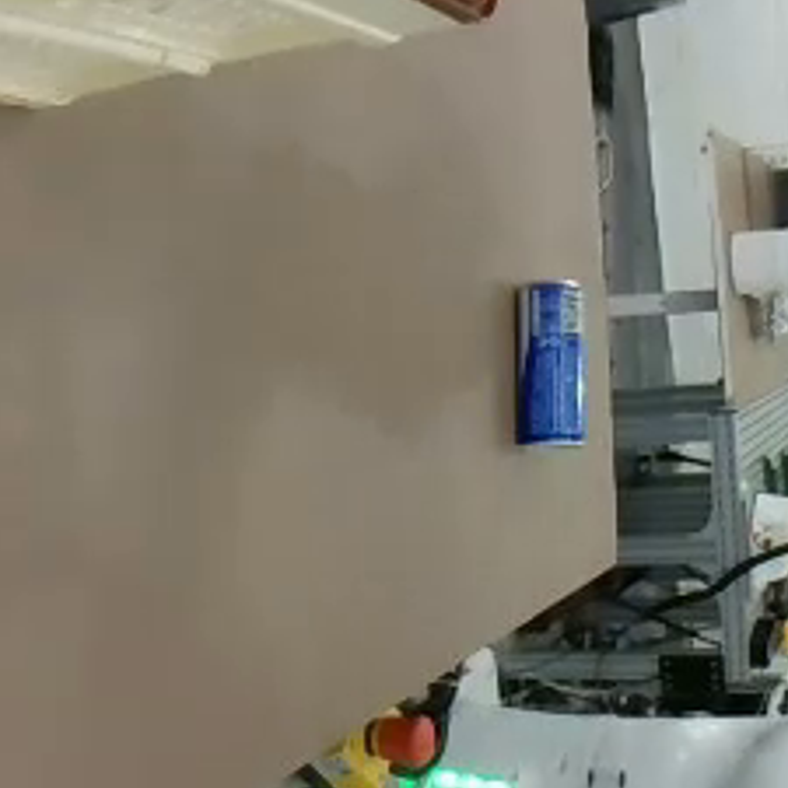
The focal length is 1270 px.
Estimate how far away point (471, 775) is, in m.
1.140
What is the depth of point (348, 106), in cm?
74.5
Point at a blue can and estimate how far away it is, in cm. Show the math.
Location: (551, 309)
Edges: (553, 281), (553, 443)
Apparent span = 443 - 281 = 162 px
Actual span ≈ 13.3 cm
Distance = focal length × actual span / apparent span = 1270 × 13.3 / 162 = 104.3 cm
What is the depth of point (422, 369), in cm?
85.2
